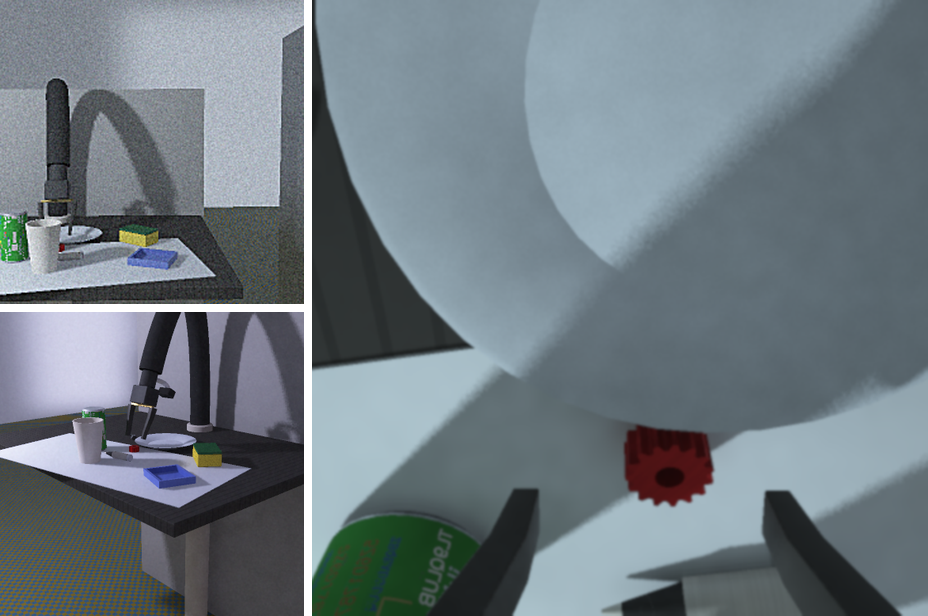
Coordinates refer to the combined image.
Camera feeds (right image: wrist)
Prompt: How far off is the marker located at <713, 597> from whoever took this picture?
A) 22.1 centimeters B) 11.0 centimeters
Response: A) 22.1 centimeters

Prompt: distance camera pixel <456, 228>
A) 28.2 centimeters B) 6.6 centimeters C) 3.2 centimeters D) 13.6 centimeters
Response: D) 13.6 centimeters

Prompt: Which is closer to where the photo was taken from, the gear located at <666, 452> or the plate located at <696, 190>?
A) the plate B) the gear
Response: A) the plate

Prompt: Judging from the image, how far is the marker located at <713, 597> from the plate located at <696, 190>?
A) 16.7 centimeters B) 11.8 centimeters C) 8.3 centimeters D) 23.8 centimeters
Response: A) 16.7 centimeters

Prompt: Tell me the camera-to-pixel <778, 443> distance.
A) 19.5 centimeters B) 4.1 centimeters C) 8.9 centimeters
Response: A) 19.5 centimeters

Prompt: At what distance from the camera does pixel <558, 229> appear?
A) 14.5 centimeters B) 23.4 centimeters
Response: A) 14.5 centimeters

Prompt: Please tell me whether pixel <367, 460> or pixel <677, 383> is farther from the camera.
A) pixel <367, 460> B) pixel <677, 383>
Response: A) pixel <367, 460>

